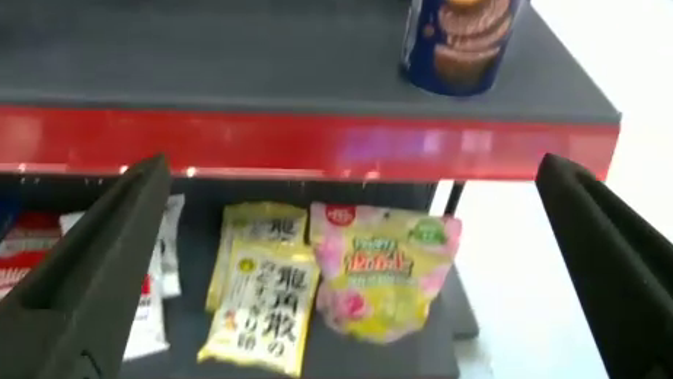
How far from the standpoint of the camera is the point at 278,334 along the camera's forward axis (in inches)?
25.38

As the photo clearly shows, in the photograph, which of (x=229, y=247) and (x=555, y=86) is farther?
(x=229, y=247)

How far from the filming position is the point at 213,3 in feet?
1.322

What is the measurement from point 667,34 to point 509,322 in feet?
7.050

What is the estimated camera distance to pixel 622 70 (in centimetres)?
239.3

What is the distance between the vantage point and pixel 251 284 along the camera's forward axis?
686 millimetres

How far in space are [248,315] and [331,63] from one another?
42.3 centimetres

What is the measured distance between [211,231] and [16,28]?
0.480 metres

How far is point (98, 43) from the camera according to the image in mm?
339

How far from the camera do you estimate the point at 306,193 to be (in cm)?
78.3

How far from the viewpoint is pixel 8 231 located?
694 mm

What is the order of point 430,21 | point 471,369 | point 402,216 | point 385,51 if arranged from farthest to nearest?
point 471,369 > point 402,216 > point 385,51 > point 430,21

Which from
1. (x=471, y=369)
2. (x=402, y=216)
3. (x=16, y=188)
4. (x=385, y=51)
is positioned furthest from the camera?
(x=471, y=369)

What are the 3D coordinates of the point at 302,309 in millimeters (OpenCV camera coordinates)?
(-50, 171, 681)

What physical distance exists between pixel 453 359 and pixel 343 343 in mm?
167

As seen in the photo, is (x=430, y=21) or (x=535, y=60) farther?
(x=535, y=60)

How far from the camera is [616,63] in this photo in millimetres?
2425

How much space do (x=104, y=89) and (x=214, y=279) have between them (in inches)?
17.55

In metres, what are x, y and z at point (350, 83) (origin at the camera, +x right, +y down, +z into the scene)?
(0.009, -0.071, 0.324)

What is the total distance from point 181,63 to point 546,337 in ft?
4.395

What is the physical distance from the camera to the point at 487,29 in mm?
295

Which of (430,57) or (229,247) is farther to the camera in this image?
(229,247)

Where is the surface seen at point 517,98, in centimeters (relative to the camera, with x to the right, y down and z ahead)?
(12.2, -6.2, 33.1)
